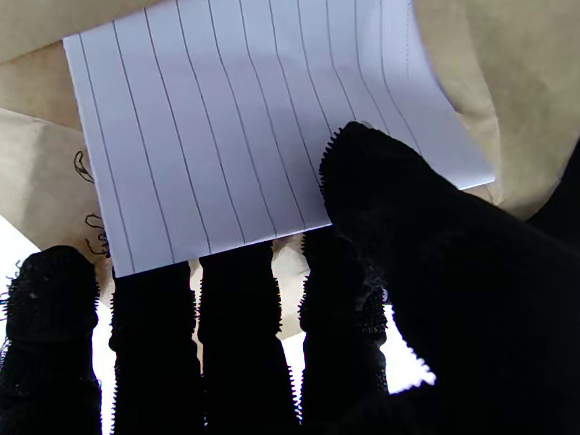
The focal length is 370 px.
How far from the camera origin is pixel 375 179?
75mm

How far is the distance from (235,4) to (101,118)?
46 millimetres

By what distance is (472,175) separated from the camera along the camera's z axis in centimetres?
11.6

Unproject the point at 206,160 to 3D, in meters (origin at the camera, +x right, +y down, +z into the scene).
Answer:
(-0.022, -0.015, 0.094)

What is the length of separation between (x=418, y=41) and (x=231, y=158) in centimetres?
6.8

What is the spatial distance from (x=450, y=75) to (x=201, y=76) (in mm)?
76

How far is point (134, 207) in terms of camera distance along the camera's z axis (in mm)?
87

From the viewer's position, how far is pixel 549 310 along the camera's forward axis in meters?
0.050

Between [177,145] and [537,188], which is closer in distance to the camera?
[177,145]

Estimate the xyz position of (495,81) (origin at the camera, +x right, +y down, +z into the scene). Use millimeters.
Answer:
(64, -43, 126)

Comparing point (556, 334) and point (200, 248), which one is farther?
point (200, 248)

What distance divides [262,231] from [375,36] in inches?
2.56

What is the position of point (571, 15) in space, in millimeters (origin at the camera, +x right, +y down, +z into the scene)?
(89, -65, 129)

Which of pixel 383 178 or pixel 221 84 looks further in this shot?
pixel 221 84

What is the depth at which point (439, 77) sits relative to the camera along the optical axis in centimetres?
11.9

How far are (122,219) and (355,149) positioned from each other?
5.7 centimetres

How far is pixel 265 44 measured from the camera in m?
0.099

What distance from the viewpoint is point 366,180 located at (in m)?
0.077

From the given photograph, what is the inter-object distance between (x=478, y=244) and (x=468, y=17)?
94 mm

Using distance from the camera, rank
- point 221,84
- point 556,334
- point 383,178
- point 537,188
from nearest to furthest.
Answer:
point 556,334 < point 383,178 < point 221,84 < point 537,188

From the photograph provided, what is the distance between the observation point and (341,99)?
106mm

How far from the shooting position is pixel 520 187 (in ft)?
0.456

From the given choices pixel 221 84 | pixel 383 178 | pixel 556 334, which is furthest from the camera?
pixel 221 84
